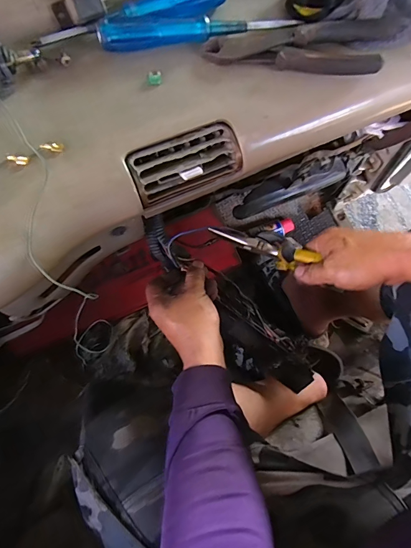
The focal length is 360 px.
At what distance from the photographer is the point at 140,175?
0.329 metres

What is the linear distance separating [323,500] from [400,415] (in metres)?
0.153

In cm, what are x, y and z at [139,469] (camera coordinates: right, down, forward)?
(-7.0, 20.9, 38.6)

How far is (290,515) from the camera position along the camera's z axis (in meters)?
0.368

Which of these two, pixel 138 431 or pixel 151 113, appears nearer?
pixel 151 113

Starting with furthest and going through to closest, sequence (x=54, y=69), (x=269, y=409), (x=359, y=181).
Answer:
(x=359, y=181)
(x=269, y=409)
(x=54, y=69)

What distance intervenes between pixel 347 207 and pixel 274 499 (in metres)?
1.491

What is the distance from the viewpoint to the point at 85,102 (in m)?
0.337

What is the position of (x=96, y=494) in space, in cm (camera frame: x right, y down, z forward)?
(-11.6, 23.5, 38.6)

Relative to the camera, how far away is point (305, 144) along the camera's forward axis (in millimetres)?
375

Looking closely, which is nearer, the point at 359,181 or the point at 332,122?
the point at 332,122

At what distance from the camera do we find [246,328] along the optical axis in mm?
567

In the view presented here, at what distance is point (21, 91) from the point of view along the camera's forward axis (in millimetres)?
331

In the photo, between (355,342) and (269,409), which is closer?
(269,409)

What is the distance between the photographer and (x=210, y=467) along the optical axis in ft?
1.117

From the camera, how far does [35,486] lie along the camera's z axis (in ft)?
2.092

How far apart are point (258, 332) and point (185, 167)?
316 mm

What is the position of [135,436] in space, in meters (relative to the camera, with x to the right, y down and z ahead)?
(-0.077, 0.178, 0.399)

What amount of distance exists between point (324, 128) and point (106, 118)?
21.6 cm

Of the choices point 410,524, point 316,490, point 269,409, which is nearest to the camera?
point 410,524

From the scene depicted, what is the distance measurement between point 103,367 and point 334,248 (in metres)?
0.570

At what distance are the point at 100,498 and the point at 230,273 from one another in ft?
1.833

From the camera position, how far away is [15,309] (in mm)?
381
